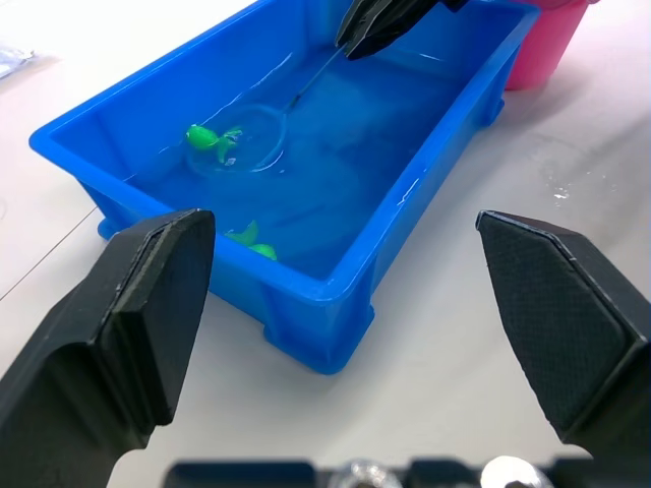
- Camera-to-spot at (513, 205) range in centimetres? Answer in JSON.
- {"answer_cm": 25.8}
- Which is nearer to the camera, would you say: the spot at (252, 109) or the spot at (343, 302)? Answer in JSON.
- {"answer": "spot at (343, 302)"}
- Identify the one closer to the camera: the spot at (243, 94) or the spot at (66, 229). Answer in JSON.
- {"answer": "spot at (66, 229)"}
